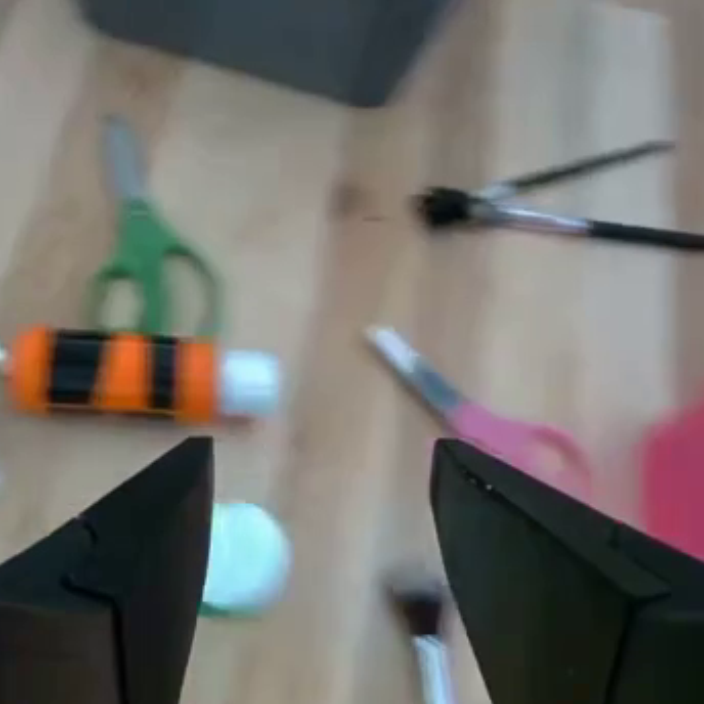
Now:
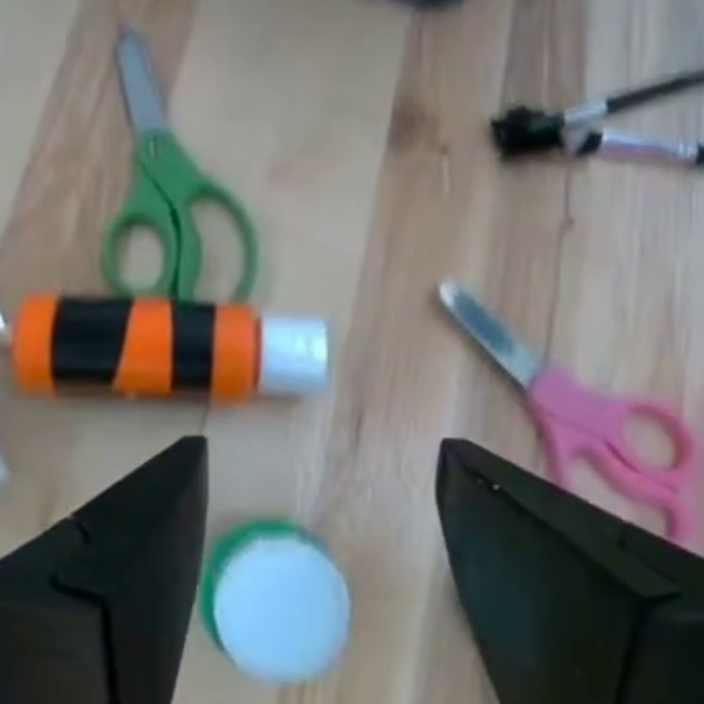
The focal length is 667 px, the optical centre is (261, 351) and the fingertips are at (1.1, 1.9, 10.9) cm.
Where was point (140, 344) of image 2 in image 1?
[119, 372]
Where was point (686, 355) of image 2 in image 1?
[577, 391]
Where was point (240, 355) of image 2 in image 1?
[204, 382]
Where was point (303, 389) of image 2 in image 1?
[257, 411]
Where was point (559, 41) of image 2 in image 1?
[474, 136]
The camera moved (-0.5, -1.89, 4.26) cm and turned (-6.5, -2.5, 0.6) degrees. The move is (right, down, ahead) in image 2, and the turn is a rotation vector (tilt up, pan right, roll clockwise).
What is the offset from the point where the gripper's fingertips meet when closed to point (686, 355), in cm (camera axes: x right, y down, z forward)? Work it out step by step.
Match in image 1: (577, 391)
Lens distortion: small
Corrected for the turn = (577, 391) rotated by (6.5, 2.5, -0.6) degrees = (613, 312)
Disparity in x = 613 - 686 = -73 px
Pixels from centre = 613 - 261 = 352 px
Depth = (focal length * move right - pixels from centre * move ahead) / disparity = (667 * (-0.5) - 352 * 4.26) / (-73) = (-333.5 - 1499.52) / (-73) = -1833.02 / (-73) = 25.1 cm
Right of the camera: about 16.2 cm
Down from the camera: about 0.1 cm
Offset = (right, down, depth) - fingertips = (16.2, 0.1, 25.1) - (1.1, 1.9, 10.9) = (15.1, -1.8, 14.2) cm
If I closed now, would that point be between the fingertips? no
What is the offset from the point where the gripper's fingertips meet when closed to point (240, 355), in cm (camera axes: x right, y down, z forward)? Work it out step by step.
Match in image 1: (204, 382)
Lens distortion: small
Corrected for the turn = (204, 382) rotated by (6.5, 2.5, -0.6) degrees = (233, 307)
Disparity in y = 307 - 355 = -48 px
Pixels from centre = 307 - 351 = -44 px
Depth = (focal length * move down - pixels from centre * move ahead) / disparity = (667 * (-1.89) - (-44) * 4.26) / (-48) = (-1260.63 - (-187.44)) / (-48) = -1073.19 / (-48) = 22.4 cm
Right of the camera = (x - centre x) * depth / focal length = (240 - 261) * 22.4 / 667 = -0.7 cm
Down from the camera = (y - centre y) * depth / focal length = (355 - 351) * 22.4 / 667 = 0.1 cm
Offset = (right, down, depth) - fingertips = (-0.7, 0.1, 22.4) - (1.1, 1.9, 10.9) = (-1.8, -1.8, 11.5) cm
If I closed now, would that point be between the fingertips? no
